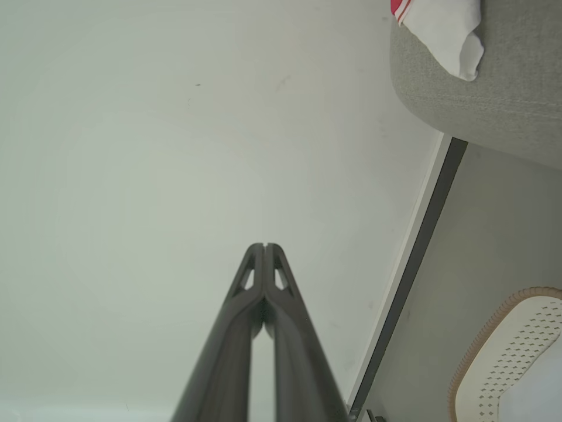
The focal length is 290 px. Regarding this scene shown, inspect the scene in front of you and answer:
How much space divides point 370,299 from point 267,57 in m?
0.658

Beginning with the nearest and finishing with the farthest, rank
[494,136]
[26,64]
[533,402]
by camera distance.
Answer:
[494,136] < [533,402] < [26,64]

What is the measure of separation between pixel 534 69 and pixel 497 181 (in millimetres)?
489

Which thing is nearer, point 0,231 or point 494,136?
point 494,136

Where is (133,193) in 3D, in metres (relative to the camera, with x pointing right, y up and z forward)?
(-0.333, 0.041, 0.635)

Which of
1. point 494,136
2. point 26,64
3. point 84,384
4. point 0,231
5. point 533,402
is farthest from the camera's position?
point 84,384

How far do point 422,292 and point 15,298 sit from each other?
1.091 meters

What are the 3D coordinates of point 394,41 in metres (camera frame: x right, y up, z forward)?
(0.130, 0.194, 0.345)

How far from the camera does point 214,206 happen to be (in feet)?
2.183

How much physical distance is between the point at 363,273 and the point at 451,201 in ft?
0.903

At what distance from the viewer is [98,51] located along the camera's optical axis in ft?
1.734

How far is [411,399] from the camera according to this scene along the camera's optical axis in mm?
763

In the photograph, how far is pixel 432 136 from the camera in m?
0.655

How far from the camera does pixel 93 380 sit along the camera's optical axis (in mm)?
833

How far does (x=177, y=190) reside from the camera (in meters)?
0.642

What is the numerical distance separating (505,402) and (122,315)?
2.834ft

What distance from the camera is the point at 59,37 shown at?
512 mm

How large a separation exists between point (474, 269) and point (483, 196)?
0.155 meters

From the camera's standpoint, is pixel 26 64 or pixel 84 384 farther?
pixel 84 384

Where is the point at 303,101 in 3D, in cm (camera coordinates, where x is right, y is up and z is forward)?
(4.3, 22.0, 60.1)

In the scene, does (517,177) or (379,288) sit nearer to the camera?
(517,177)

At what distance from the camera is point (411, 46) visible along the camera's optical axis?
0.305 meters

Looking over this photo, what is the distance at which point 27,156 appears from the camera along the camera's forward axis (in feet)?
1.897
